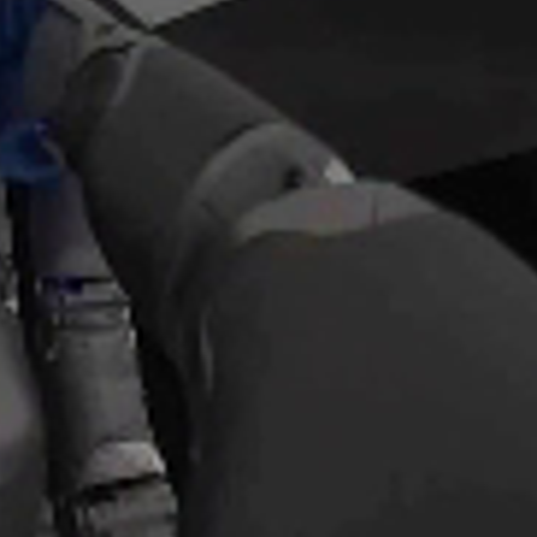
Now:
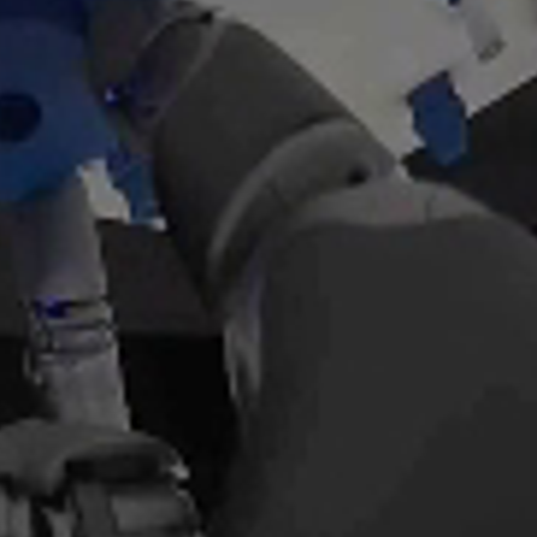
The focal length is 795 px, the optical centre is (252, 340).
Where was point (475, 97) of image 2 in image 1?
out of view
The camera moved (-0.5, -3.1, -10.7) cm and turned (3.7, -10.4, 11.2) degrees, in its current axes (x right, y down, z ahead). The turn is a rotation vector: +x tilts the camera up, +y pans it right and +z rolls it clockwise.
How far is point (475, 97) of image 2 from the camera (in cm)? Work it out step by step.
Match in image 1: out of view, so can't triangulate
Depth ≈ 32.2 cm
